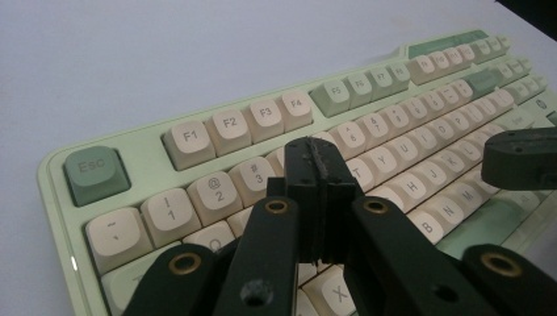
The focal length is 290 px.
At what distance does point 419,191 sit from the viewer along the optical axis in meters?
0.143

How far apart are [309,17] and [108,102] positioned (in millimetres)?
196

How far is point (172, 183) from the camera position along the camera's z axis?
0.388 ft

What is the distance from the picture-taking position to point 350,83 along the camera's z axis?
166mm

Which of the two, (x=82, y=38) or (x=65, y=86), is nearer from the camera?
(x=65, y=86)

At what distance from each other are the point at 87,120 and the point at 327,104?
5.28 inches

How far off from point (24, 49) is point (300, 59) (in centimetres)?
18.5

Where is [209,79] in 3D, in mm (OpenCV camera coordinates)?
(-48, -54, 197)

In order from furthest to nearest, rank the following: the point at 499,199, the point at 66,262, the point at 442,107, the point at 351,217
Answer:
1. the point at 442,107
2. the point at 499,199
3. the point at 66,262
4. the point at 351,217

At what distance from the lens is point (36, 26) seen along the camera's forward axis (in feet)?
0.613

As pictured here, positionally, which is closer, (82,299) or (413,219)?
(82,299)

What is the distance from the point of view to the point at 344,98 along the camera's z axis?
0.160 metres

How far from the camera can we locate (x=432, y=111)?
0.588 ft

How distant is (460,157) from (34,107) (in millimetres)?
244

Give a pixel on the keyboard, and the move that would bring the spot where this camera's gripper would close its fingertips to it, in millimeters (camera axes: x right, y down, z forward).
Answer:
(217, 132), offset (-37, -13, 15)

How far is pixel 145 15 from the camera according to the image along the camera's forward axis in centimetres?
21.9

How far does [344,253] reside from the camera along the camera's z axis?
7.9 centimetres

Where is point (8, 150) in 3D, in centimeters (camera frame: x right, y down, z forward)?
(-13.2, -0.4, 13.9)
